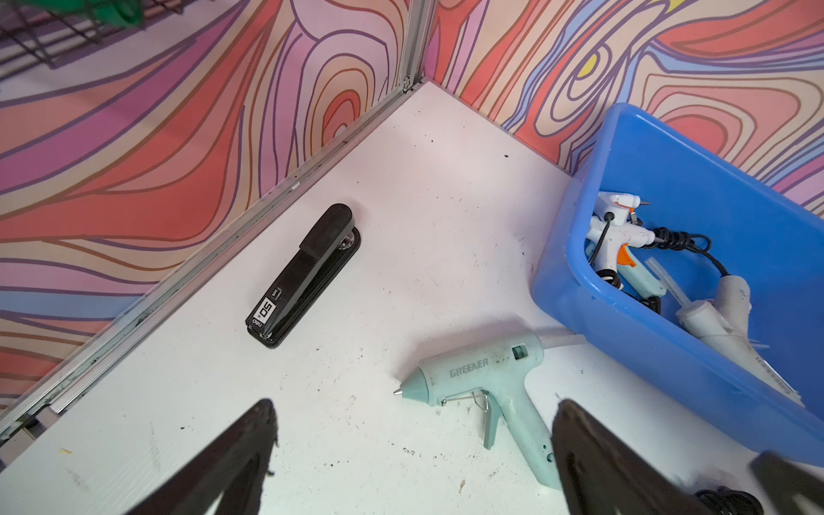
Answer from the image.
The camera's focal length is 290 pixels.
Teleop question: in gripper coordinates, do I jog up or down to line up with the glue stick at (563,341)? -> The gripper should go down.
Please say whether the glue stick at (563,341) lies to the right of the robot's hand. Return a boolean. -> true
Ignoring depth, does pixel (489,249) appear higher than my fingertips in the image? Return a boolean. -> True.
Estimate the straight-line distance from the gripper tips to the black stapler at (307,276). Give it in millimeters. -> Around 215mm, I'd say.
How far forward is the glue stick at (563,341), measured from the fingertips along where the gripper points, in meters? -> Approx. 0.218m.
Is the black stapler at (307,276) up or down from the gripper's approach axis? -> The gripper should go down.
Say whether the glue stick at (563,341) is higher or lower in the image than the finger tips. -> The glue stick at (563,341) is higher in the image.
